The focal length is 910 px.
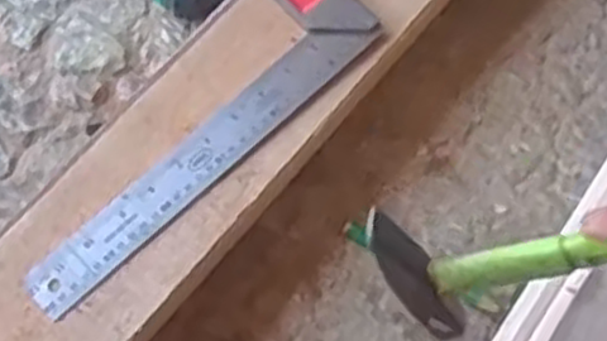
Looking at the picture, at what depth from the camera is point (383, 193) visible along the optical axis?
68.5 cm

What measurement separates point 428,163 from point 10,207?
31.4 cm

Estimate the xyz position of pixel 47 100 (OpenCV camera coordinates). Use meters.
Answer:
(-0.199, -0.054, 0.697)

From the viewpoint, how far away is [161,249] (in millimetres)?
609

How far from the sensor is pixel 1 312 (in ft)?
1.952

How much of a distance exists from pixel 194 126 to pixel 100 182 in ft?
0.244

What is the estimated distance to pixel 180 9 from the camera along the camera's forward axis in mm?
696

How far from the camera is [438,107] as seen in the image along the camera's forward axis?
27.77 inches

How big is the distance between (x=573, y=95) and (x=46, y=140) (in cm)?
40.5

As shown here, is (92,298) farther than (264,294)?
No

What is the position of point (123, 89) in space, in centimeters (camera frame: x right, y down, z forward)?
(-14.1, -6.4, 70.4)

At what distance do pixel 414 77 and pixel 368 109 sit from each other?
4.4 centimetres

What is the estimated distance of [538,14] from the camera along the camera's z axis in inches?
28.61

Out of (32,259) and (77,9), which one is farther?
(77,9)

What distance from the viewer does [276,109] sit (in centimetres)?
63.1

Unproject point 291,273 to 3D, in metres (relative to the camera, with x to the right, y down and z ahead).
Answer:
(-0.009, 0.074, 0.665)

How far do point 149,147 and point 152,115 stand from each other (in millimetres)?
23

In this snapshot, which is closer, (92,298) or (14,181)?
(92,298)

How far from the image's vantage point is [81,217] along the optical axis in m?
0.611

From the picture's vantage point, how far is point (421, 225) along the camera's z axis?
67.8 cm

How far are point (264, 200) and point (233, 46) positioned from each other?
0.372 ft
